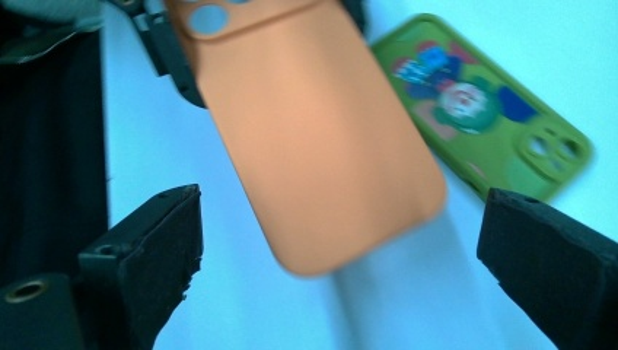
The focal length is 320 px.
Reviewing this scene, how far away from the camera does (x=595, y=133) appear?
0.689ft

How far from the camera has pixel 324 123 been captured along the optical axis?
0.133 meters

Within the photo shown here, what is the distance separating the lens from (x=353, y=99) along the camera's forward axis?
0.138m

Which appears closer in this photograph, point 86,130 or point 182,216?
point 182,216

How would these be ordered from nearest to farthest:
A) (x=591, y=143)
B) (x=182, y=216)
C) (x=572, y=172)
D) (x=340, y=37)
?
(x=182, y=216) < (x=340, y=37) < (x=572, y=172) < (x=591, y=143)

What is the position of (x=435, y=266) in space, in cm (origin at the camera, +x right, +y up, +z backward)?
(7.3, -5.3, -18.2)

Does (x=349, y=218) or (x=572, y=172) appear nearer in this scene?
(x=349, y=218)

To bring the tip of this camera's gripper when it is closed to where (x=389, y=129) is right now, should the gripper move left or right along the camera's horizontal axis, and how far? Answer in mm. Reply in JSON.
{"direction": "right", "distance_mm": 25}

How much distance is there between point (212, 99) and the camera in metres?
0.134

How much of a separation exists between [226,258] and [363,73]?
0.416ft

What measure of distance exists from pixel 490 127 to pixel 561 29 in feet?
0.393

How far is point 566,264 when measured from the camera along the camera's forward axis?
0.066 metres

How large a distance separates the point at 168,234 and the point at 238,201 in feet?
0.414

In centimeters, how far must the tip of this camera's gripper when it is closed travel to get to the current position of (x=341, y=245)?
2.0

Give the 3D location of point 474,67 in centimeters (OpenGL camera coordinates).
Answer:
(11.3, 7.3, -21.5)

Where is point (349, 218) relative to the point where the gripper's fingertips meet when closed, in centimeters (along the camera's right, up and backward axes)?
(0.6, -1.0, -0.8)

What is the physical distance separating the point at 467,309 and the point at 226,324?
0.435ft

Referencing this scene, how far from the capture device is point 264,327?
172mm

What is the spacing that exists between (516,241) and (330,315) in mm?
120

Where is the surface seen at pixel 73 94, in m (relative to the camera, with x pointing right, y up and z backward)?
(-0.211, 0.072, -0.282)

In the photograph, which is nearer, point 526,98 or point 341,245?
point 341,245

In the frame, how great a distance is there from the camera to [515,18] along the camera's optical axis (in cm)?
24.5

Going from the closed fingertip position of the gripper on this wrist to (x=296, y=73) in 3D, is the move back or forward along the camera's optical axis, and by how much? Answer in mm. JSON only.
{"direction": "forward", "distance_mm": 27}

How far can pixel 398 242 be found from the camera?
18.7 centimetres

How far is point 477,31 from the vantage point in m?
0.241

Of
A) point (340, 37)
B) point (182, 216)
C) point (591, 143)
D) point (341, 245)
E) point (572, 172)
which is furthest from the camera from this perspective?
point (591, 143)

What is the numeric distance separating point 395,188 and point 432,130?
9.3 centimetres
